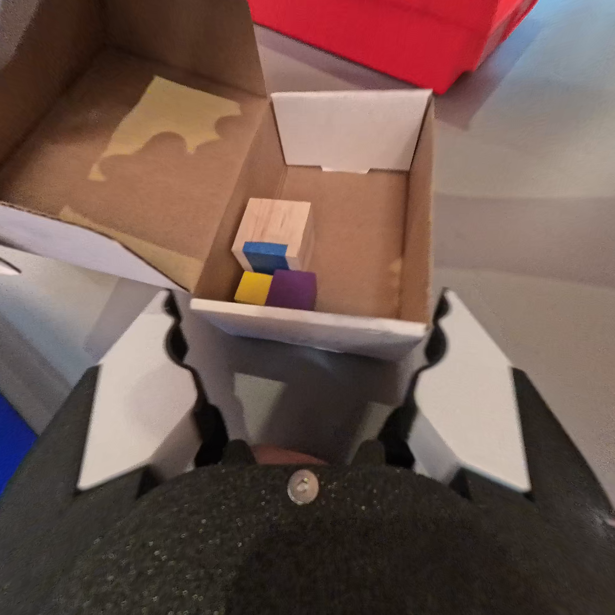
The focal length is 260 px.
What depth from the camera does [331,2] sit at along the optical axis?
24.2 cm

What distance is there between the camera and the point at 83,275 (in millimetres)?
186

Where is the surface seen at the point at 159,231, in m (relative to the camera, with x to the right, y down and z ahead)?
(-0.072, -0.037, 0.126)

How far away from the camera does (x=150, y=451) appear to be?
2.31 inches

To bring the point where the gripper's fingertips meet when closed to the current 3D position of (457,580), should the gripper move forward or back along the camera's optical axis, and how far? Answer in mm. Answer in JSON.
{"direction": "back", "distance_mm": 113}

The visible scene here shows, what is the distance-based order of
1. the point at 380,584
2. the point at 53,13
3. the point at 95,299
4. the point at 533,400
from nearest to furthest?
1. the point at 380,584
2. the point at 533,400
3. the point at 53,13
4. the point at 95,299

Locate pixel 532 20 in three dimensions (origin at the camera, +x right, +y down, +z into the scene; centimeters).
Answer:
(26.0, -33.2, 29.8)

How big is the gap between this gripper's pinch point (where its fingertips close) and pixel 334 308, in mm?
25

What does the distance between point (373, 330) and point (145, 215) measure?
12.1 centimetres

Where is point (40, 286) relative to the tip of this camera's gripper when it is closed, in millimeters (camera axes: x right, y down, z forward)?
(-190, 0, 31)

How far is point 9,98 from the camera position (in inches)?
4.31

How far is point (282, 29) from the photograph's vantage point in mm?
290

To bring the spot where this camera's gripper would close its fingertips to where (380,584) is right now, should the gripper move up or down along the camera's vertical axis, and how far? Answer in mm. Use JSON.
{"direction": "down", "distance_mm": 56}

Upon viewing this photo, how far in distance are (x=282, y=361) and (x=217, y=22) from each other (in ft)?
0.611

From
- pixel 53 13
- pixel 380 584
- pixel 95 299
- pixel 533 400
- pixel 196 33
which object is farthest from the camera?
pixel 95 299

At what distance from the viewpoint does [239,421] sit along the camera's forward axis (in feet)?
0.489

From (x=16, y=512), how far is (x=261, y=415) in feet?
0.352

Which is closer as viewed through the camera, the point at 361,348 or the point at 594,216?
the point at 361,348

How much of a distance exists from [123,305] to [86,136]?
98 millimetres

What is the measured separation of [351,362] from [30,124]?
0.667 feet

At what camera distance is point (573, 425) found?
0.472 feet

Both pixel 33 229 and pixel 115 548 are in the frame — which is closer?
pixel 115 548

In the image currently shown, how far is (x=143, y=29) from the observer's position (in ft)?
0.458

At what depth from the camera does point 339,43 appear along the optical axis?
10.48 inches

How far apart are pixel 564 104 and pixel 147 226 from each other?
0.374m

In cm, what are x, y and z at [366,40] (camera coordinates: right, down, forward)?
(5.7, -25.9, 25.0)

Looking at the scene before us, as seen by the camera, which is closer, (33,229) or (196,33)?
(33,229)
